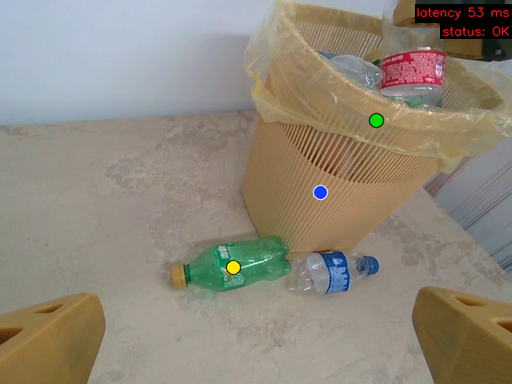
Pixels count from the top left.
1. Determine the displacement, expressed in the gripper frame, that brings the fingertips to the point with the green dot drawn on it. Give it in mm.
Getting the fingertips onto the point with the green dot drawn on it requires moving 108 mm right, 6 mm up and 209 mm forward.
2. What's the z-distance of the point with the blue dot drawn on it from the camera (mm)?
Relative to the camera, the point with the blue dot drawn on it sits at a depth of 369 mm.
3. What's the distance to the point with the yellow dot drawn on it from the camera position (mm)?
From the viewpoint of this photo, the point with the yellow dot drawn on it is 405 mm away.
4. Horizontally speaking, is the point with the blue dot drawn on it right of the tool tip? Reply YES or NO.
YES
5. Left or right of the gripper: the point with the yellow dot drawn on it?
Relative to the end effector, the point with the yellow dot drawn on it falls on the left.
